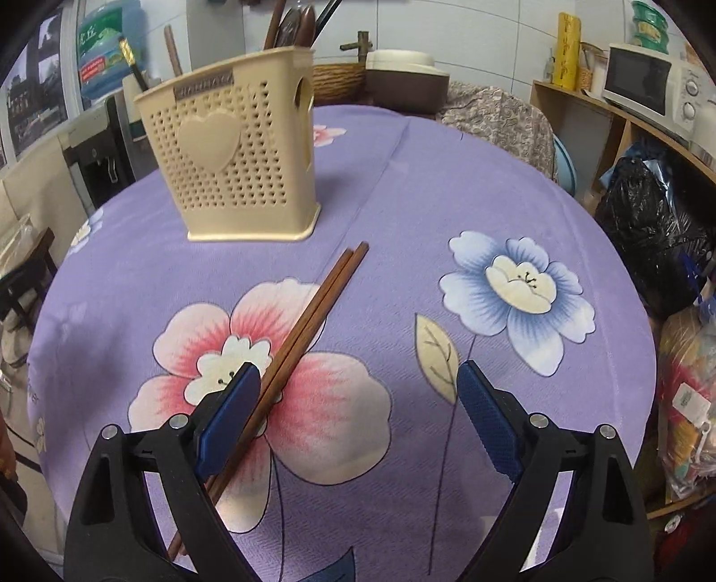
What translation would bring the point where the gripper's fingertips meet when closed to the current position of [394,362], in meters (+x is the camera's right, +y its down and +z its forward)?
(0.019, 0.005, 0.024)

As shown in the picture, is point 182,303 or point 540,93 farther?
point 540,93

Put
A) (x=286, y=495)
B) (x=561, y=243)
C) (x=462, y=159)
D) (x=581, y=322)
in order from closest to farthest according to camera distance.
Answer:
(x=286, y=495) < (x=581, y=322) < (x=561, y=243) < (x=462, y=159)

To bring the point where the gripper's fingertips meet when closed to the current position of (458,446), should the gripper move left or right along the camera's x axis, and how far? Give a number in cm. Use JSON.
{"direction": "right", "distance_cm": 5.0}

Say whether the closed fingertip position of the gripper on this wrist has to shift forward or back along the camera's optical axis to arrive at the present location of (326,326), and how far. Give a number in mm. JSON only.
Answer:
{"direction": "forward", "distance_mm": 41}

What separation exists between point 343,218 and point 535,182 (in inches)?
11.75

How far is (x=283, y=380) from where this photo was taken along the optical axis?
14.2cm

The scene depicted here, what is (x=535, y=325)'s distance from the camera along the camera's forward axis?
16.6cm

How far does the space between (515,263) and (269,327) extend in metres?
0.201

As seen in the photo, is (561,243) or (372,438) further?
(561,243)

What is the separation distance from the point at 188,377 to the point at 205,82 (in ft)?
0.639

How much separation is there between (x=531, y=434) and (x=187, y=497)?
93 millimetres

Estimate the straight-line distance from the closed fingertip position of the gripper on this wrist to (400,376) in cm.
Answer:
3.1

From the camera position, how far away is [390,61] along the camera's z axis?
51.7 centimetres

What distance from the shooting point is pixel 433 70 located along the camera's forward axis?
1.711 ft

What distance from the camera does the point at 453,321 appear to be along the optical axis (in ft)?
0.564

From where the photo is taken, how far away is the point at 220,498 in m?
0.096

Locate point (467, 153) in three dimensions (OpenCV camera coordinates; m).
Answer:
(0.174, -0.218, 0.378)

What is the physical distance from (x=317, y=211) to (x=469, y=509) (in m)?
0.260

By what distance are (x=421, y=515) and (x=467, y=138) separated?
1.796 feet

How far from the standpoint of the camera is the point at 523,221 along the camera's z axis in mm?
252

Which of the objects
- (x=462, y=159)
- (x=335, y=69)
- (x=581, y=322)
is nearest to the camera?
(x=581, y=322)

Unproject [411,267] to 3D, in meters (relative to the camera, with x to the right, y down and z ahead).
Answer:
(0.040, -0.017, 0.206)

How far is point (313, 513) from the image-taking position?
0.096 metres

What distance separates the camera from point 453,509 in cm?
9.5

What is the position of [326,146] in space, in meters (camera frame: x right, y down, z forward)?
(-0.050, -0.226, 0.393)
